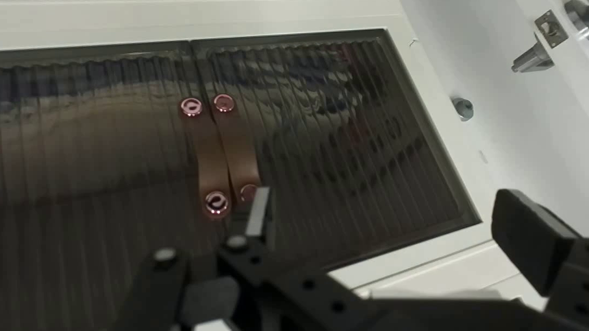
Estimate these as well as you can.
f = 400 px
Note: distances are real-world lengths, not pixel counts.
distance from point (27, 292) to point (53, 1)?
0.218 m

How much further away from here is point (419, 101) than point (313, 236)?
0.075 m

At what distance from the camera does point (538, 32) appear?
0.651 m

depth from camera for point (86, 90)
0.298 m

